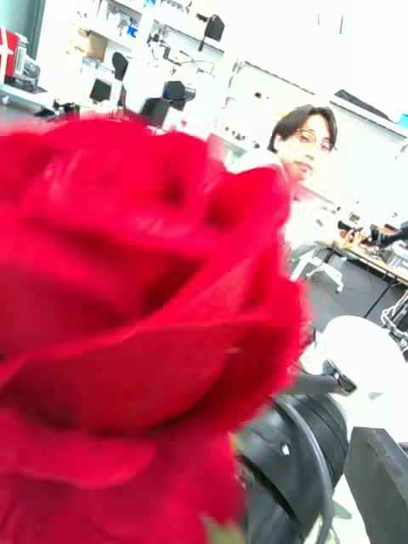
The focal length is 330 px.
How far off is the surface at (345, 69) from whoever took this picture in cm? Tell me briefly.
Relative to the camera, the surface at (345, 69) sits at a depth of 466 cm.
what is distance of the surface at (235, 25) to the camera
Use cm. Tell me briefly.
Along the camera's viewing axis, the surface at (235, 25) is 481 cm out.
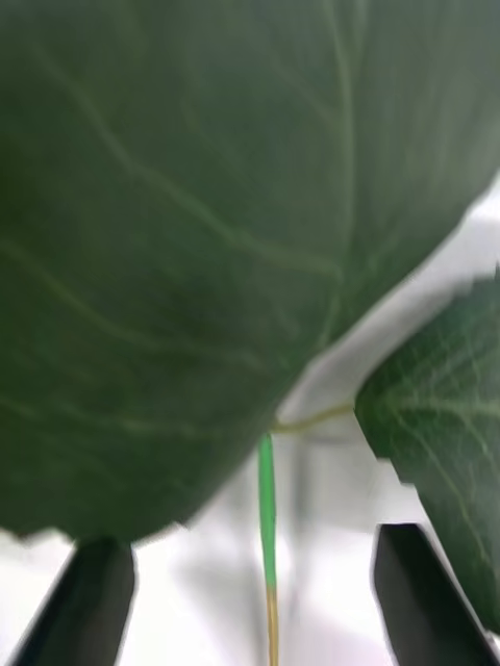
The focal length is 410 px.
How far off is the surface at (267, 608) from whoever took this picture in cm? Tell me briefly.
Relative to the camera, the surface at (267, 608) sits at a depth of 12 cm.
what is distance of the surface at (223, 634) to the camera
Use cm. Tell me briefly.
Along the camera's viewing axis, the surface at (223, 634) is 12 cm out.
